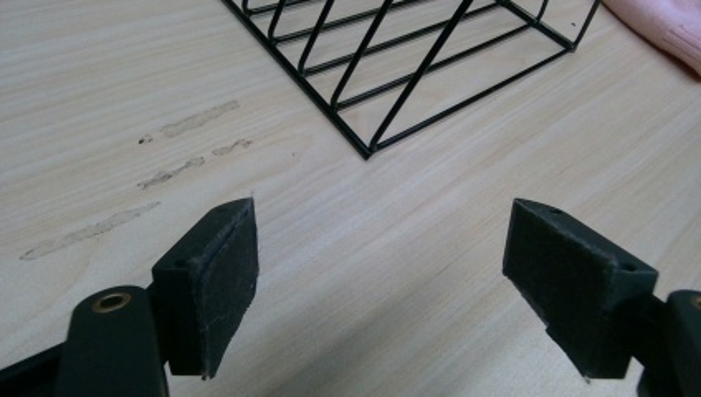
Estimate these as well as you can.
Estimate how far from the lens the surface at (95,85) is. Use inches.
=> 7.2 in
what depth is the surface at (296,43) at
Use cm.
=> 21.9 cm
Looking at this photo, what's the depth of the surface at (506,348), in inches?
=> 5.5 in
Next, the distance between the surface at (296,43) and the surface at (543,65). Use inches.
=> 6.5 in
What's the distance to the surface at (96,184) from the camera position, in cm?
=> 15.3 cm
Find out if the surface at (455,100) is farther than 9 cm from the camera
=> Yes
